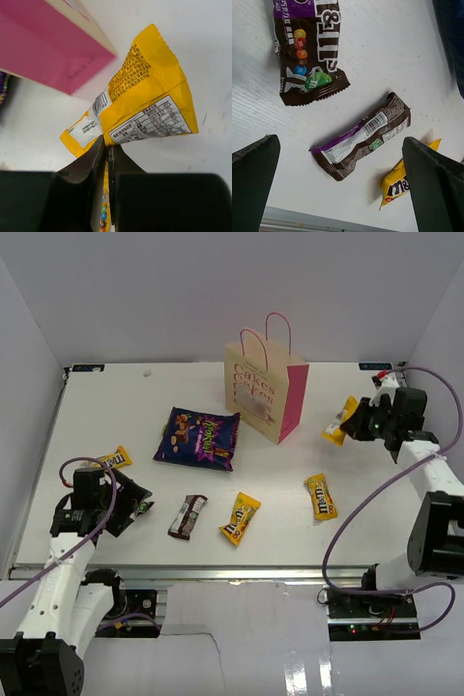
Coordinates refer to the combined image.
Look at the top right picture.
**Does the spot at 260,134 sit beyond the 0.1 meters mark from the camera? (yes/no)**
Yes

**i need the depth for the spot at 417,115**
~0.334 meters

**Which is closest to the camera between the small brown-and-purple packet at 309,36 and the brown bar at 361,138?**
The small brown-and-purple packet

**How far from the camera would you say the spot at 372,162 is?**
~0.323 meters

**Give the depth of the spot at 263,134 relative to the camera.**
~0.211 meters

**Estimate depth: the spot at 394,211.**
~0.429 meters

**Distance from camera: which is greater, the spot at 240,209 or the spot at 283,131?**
The spot at 283,131

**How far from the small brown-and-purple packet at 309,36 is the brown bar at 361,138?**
~0.129 meters

